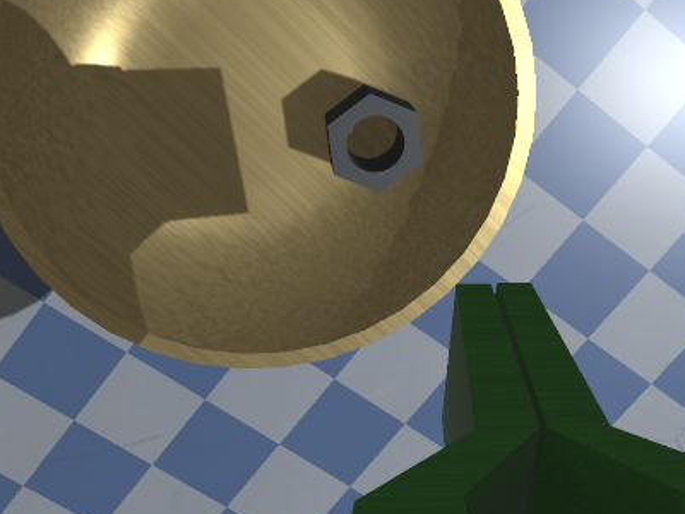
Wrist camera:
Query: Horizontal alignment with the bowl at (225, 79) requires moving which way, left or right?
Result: left
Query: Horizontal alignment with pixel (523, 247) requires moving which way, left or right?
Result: right
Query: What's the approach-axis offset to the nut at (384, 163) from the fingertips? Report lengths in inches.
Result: ~2.1 inches
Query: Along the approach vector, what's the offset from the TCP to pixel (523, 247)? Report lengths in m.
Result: ~0.060 meters
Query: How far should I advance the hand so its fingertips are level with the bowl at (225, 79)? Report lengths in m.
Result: ~0.062 meters
